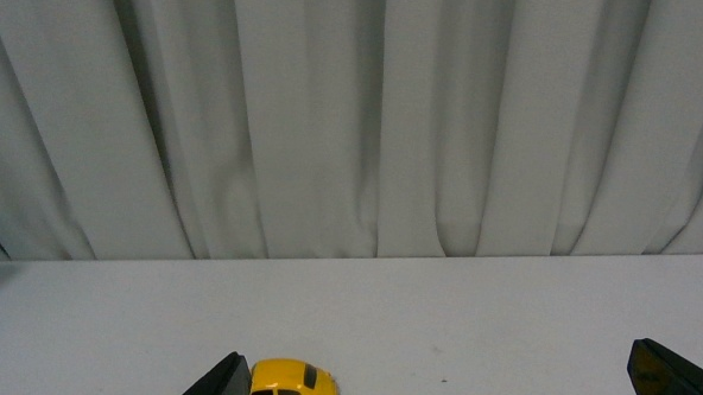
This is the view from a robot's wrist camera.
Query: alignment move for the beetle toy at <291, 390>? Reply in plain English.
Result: Lining the jaws up with the beetle toy at <291, 390> requires a translation of 7.6 centimeters left and 20.3 centimeters down.
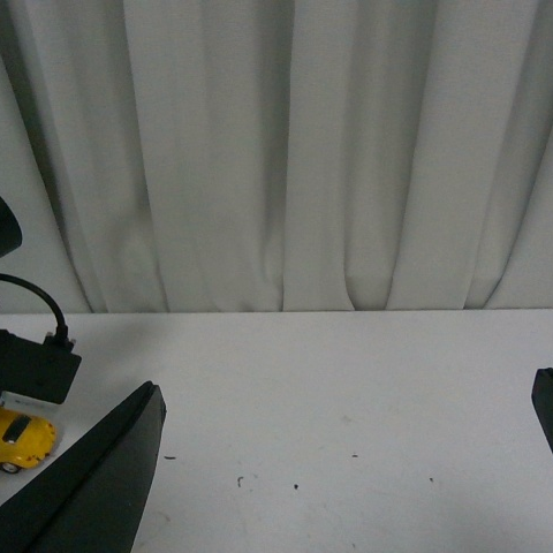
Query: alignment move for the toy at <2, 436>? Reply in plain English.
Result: Lining the jaws up with the toy at <2, 436> requires a translation of 23.0 centimeters left and 20.8 centimeters down.
